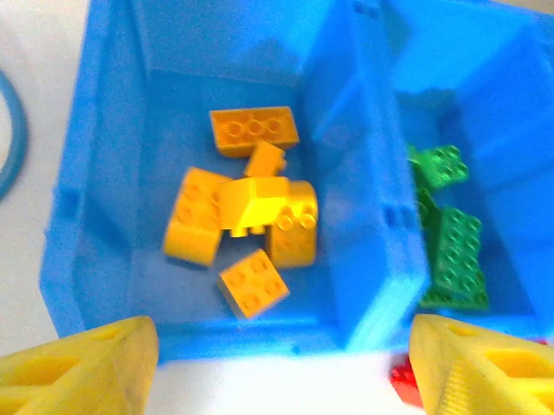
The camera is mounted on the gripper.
[request] Range to pixel (x=358, y=395)? Tell me briefly.
[reply] Seen from the camera, pixel (x=358, y=395) lies at a depth of 9.6in.
[request] Range to pixel (x=93, y=243)? Tell me briefly.
[reply] Seen from the camera, pixel (x=93, y=243) lies at a depth of 5.9in.
[request] Range to pixel (x=304, y=80)? Tell me briefly.
[reply] Seen from the camera, pixel (x=304, y=80) lies at a depth of 11.2in.
[request] Range to pixel (x=116, y=279)? Tell me briefly.
[reply] Seen from the camera, pixel (x=116, y=279) lies at a depth of 7.6in.
[request] Range to pixel (x=211, y=385)? Tell me briefly.
[reply] Seen from the camera, pixel (x=211, y=385) lies at a depth of 8.8in.
[request] Range to pixel (x=342, y=43)? Tell me briefly.
[reply] Seen from the camera, pixel (x=342, y=43) lies at a depth of 8.4in.
[request] So how far away from us is pixel (x=381, y=203) in this picture? Tell me briefly.
[reply] Pixel (x=381, y=203) appears at a camera distance of 6.5in.
[request] What's the length of the vector from pixel (x=116, y=279) to pixel (x=342, y=43)? Tell me briefly.
[reply] Going straight from pixel (x=116, y=279) to pixel (x=342, y=43) covers 7.7in.
